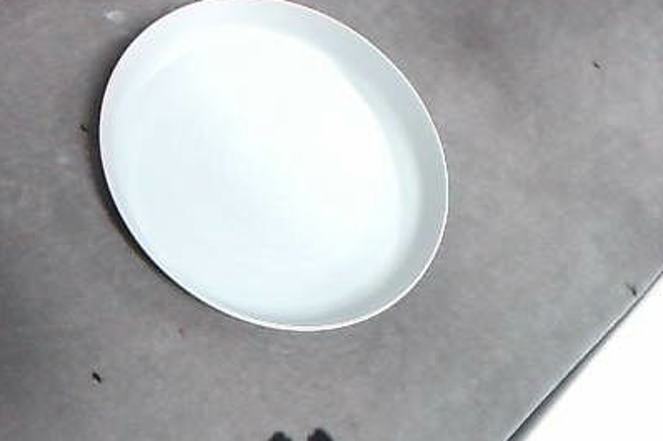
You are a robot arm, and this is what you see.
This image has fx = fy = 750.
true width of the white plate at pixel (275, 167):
0.19 m.
